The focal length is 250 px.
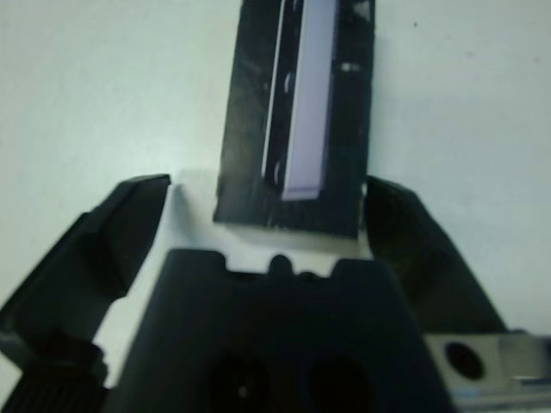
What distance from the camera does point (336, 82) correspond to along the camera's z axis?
10.8 centimetres

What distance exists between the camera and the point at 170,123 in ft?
0.447

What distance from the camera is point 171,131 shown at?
0.444ft

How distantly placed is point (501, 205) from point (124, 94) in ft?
0.658

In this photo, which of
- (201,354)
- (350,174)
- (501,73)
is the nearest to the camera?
(201,354)

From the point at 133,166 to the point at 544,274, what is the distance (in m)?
0.204

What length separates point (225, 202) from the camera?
0.359 ft

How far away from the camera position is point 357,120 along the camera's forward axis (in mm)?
104

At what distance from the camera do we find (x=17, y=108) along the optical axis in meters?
0.143

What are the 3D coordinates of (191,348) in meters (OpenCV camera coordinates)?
(-0.011, 0.023, 0.042)

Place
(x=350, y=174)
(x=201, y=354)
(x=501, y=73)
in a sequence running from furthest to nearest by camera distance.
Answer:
(x=501, y=73)
(x=350, y=174)
(x=201, y=354)

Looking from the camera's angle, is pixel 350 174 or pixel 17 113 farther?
pixel 17 113

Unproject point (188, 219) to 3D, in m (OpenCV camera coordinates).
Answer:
(-0.036, 0.006, 0.127)

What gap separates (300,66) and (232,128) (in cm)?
4.0

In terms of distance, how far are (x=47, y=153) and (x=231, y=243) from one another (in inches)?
4.43

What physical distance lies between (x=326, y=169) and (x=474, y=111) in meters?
0.092

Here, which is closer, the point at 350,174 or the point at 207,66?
the point at 350,174

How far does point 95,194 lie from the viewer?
131mm

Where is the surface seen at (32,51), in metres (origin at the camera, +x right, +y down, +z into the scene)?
(-0.140, -0.096, 0.150)

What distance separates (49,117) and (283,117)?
0.133 metres

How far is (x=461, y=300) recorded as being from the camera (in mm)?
62

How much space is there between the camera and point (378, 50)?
0.449ft

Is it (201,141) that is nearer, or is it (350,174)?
(350,174)
